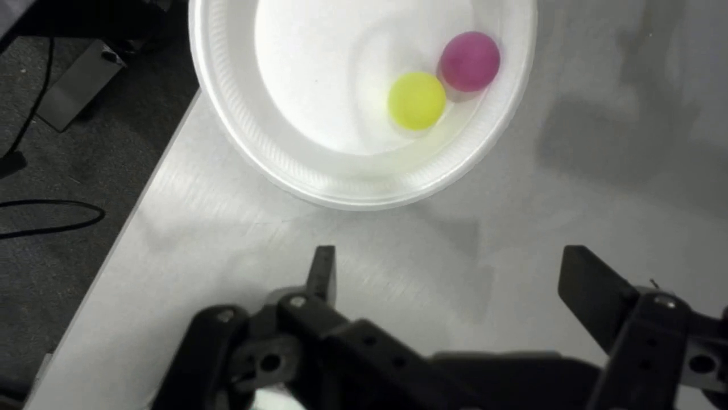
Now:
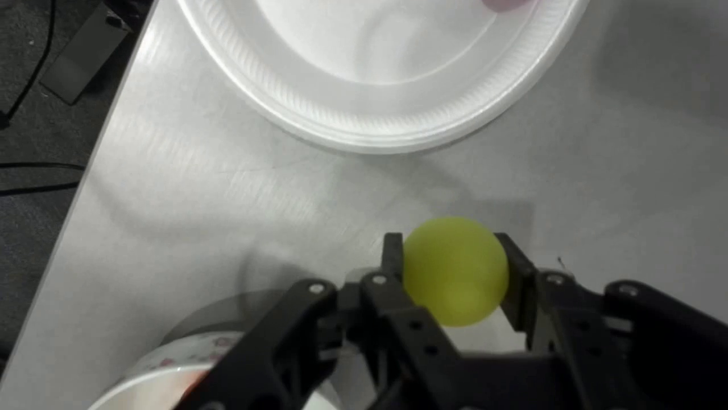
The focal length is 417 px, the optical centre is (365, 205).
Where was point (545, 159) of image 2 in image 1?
[502, 216]
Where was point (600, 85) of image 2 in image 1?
[543, 160]
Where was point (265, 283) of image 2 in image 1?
hidden
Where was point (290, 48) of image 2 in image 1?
[302, 130]
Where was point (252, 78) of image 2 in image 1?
[273, 156]
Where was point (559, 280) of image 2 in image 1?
on the gripper
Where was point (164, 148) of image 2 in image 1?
[194, 205]
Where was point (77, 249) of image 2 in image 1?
[112, 287]
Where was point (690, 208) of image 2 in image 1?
[616, 254]
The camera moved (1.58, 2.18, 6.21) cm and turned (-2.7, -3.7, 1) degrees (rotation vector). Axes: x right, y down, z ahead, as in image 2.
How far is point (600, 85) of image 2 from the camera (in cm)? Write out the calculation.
Same point in image 1: (543, 160)
Lens distortion: small
Corrected for the turn = (543, 160) rotated by (2.7, 3.7, -1) degrees = (576, 135)
Shift in y = 135 - 85 = 50 px
Pixels from centre = 135 - 205 = -70 px
Depth = (focal length × move down - pixels from centre × move ahead) / shift = (417 × 2.18 - (-70) × 6.21) / 50 = (909.06 - (-434.7)) / 50 = 1343.76 / 50 = 26.9 cm
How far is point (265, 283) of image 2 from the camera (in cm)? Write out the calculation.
Same point in image 1: hidden, so can't triangulate
Depth by eye ≈ 30.2 cm
